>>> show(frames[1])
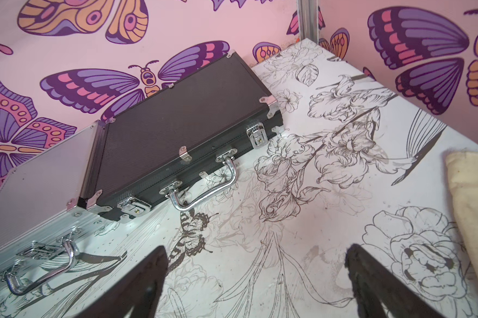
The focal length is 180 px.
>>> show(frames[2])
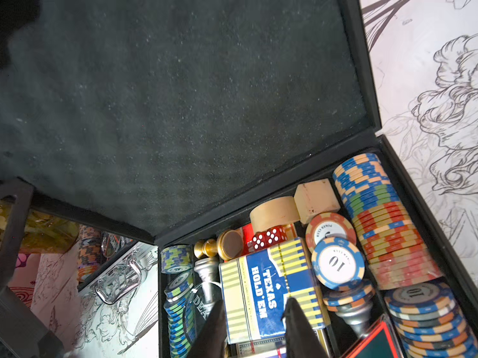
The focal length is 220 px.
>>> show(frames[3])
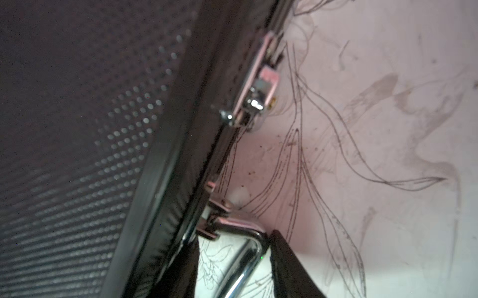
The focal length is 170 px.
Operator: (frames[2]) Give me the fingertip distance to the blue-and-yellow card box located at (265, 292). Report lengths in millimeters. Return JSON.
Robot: {"value_mm": 101}
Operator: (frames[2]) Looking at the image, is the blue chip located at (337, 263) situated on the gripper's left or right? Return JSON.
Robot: {"value": "right"}
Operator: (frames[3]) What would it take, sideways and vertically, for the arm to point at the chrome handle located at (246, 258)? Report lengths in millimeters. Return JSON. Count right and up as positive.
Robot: {"right_mm": 6, "up_mm": -13}
